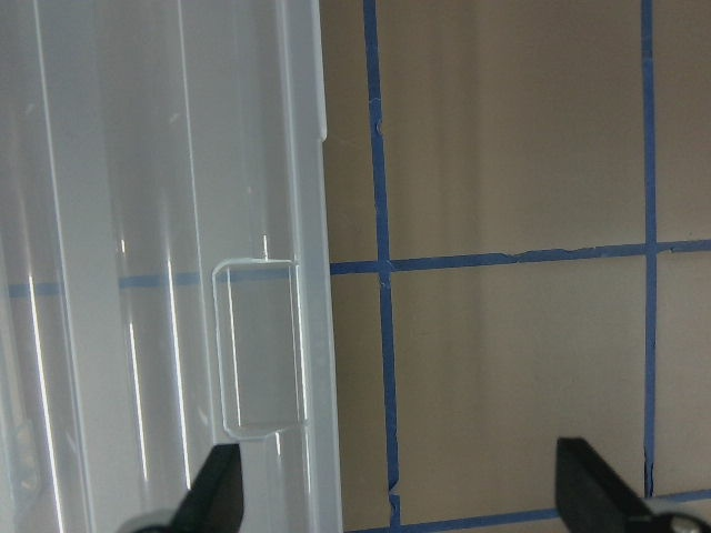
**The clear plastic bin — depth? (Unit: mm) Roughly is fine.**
~418 millimetres

